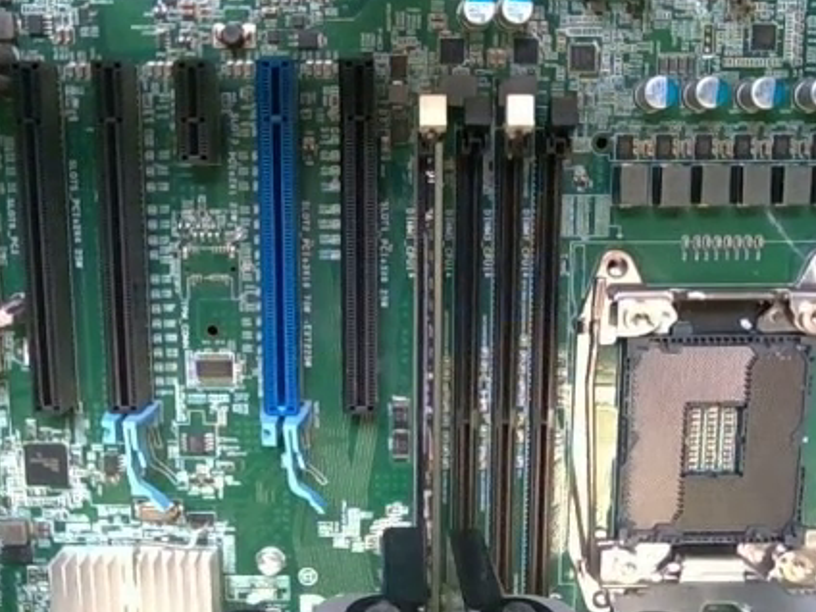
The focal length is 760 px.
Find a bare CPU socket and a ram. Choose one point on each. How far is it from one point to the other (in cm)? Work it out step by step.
Bare CPU socket: pixel (709, 443), depth ≈ 20.6 cm
Ram: pixel (430, 378), depth ≈ 20.3 cm
Gap in the image plane ≈ 7.9 cm
Depth gap = 20.6 - 20.3 = 0.3 cm
Distance = √(gap in the image plane² + depth gap²) = √(7.9² + 0.3²) = 7.9 cm
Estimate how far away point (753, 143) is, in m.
0.196
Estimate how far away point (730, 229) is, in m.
0.199
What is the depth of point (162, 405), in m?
0.207
